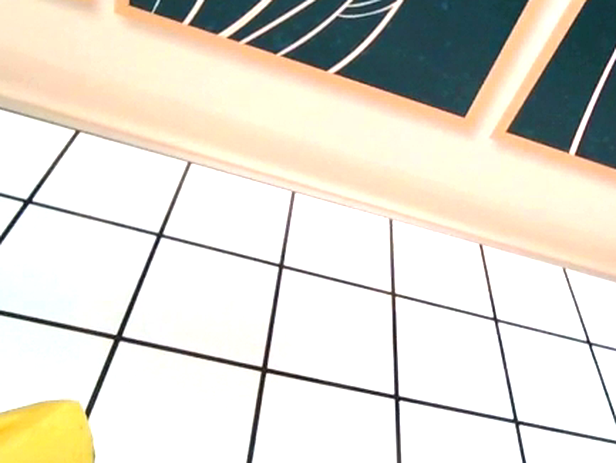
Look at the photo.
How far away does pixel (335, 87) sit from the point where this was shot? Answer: It's 507 mm away.
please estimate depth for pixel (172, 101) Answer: It's roughly 533 mm from the lens.
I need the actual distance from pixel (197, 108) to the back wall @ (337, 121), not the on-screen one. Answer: Just about 132 mm.
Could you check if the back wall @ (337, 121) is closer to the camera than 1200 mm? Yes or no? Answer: yes
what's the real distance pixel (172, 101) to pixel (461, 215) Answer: Approximately 310 mm.
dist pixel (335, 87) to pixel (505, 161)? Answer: About 184 mm.
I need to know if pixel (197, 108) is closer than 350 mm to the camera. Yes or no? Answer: no
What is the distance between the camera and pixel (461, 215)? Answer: 586 mm or so.
